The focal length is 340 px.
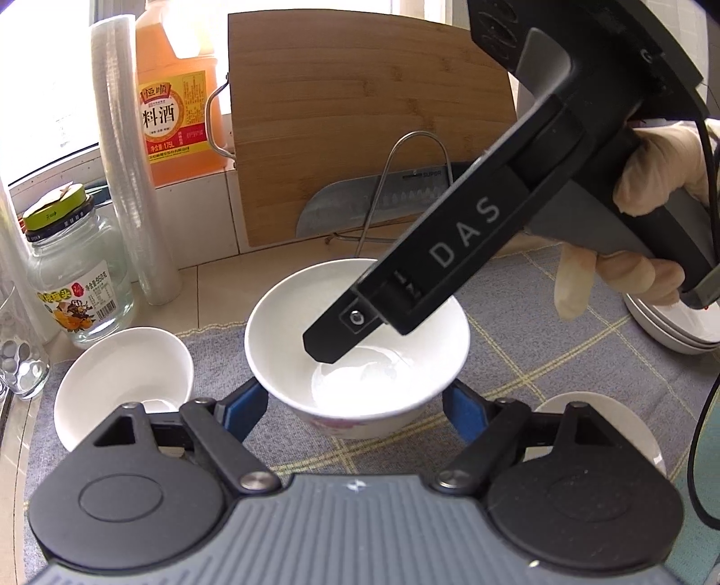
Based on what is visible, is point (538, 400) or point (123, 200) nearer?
point (538, 400)

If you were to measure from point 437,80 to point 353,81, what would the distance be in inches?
4.10

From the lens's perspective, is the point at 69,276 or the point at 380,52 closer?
the point at 69,276

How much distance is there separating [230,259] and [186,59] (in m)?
0.248

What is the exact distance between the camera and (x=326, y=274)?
0.654 ft

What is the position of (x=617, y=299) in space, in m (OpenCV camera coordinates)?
(0.322, -0.004, 0.321)

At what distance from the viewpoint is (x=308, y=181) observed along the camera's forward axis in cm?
29.6

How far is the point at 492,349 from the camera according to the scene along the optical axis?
10.53 inches

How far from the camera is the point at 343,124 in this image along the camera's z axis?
29.3cm

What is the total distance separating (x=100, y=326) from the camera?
25.7 centimetres

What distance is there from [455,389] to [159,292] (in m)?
0.311

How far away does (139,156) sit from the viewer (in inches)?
9.39

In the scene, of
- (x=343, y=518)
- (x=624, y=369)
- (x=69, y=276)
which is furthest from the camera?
(x=624, y=369)

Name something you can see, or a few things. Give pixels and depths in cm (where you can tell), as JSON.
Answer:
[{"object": "glass jar", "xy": [77, 279]}, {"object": "plastic-wrap roll", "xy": [131, 158], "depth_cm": 23.1}, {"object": "small white dish", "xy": [624, 425]}, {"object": "cooking-wine bottle", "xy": [180, 104], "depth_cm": 27.1}, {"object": "bamboo cutting board", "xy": [360, 122], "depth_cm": 29.8}, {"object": "cleaver", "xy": [364, 201], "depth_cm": 31.3}]

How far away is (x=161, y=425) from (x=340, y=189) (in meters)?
0.261

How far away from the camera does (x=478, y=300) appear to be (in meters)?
0.321

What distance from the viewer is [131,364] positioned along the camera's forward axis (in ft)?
0.671

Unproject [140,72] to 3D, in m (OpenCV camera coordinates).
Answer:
(-0.225, -0.240, 0.231)
